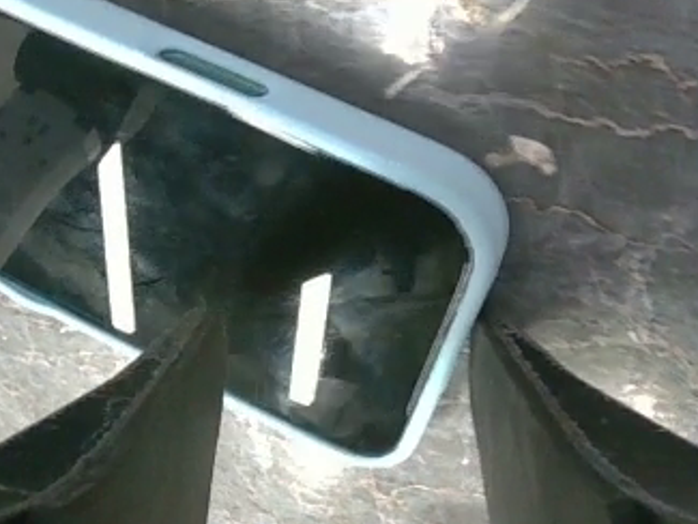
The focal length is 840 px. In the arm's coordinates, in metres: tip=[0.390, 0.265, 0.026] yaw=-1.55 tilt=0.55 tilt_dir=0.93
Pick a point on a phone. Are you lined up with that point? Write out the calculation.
Phone: pixel (114, 170)
Going straight down, the gripper lands at: (349, 323)
Error right in the picture ≈ -0.046 m
Error up in the picture ≈ 0.023 m
Picture right, in the arm's axes = (cos(yaw), sin(yaw)) = (cos(-1.55), sin(-1.55)) = (0.021, -1.000)
Picture up, in the arm's axes = (-sin(yaw), cos(yaw)) = (1.000, 0.021)
Move = error right × picture right + error up × picture up = -0.046 × (0.021, -1.000) + 0.023 × (1.000, 0.021) = (0.022, 0.046) m
Goal = tip + move = (0.390, 0.265) + (0.022, 0.046) = (0.412, 0.311) m
Distance to move = √(0.022² + 0.046²) = 0.051 m
Lined up (within 0.02 m)? 0.051 ≥ 0.02, so no
